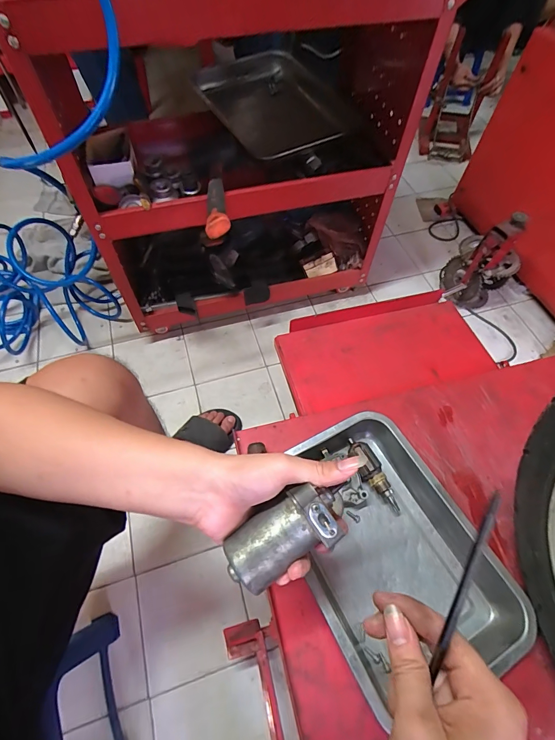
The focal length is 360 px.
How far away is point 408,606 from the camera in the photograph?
246 millimetres

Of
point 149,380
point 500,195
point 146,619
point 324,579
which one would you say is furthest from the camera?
point 500,195

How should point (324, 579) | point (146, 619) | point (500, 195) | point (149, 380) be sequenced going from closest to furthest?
1. point (324, 579)
2. point (146, 619)
3. point (149, 380)
4. point (500, 195)

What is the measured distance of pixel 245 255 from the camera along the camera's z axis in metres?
1.055

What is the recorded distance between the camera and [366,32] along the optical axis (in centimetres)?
78.7

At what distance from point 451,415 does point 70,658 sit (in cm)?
69.3

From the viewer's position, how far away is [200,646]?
0.670 metres

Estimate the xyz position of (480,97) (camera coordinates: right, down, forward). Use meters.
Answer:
(0.807, -1.082, 1.414)

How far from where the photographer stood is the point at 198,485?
28.7 centimetres

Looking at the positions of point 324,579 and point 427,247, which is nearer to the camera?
point 324,579

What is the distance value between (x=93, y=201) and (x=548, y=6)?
69.97 inches

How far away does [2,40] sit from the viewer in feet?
1.517

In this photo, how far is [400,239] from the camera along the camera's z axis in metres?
1.265

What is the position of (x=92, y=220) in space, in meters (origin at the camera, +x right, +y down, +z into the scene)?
(-0.350, -0.282, 0.673)

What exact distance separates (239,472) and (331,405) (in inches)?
12.23

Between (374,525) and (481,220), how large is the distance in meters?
1.252

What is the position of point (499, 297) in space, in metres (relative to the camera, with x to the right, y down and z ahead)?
(0.701, -0.229, 1.127)

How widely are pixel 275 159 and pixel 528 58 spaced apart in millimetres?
790

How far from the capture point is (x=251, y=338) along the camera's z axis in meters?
1.030

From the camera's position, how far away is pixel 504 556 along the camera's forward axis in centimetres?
46.3

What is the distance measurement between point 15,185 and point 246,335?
101.4cm
